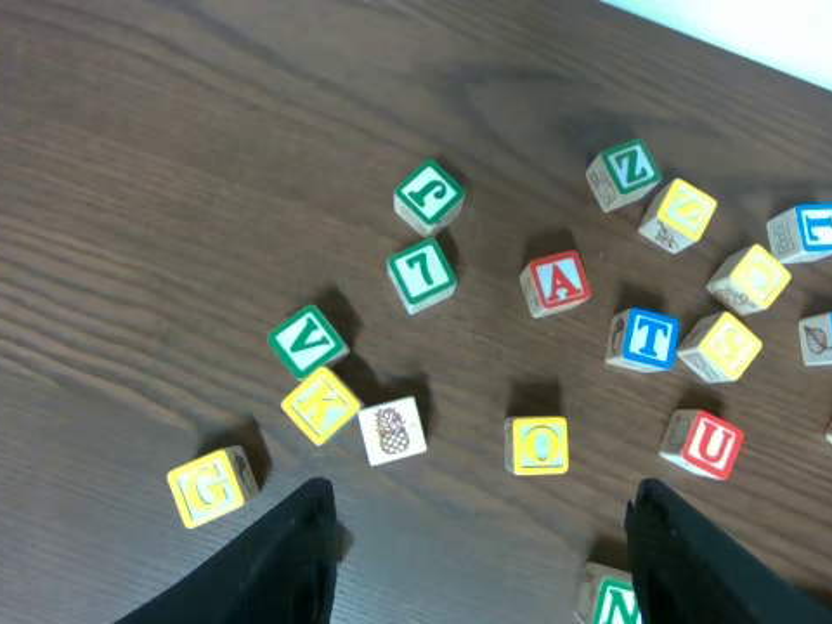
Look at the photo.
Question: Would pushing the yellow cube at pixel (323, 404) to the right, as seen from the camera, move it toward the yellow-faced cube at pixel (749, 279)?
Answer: Yes.

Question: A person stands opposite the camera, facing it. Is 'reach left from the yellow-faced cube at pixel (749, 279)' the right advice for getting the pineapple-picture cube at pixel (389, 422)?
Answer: No.

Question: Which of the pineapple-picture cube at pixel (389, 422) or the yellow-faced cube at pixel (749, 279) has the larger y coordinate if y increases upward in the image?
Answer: The yellow-faced cube.

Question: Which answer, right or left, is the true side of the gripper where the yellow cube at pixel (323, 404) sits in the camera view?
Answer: Left.

